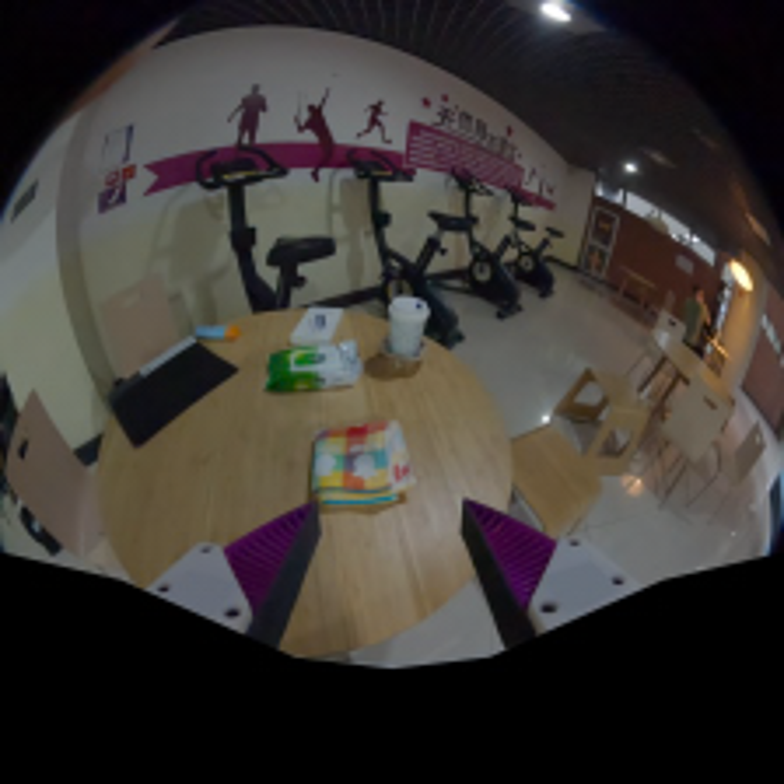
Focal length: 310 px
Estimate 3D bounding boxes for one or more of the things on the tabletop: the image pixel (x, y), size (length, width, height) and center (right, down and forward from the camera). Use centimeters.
1. colorful checkered cloth: [355, 467]; [15.0, 13.0, 5.7]; [-4.8, 11.6, 47.5] cm

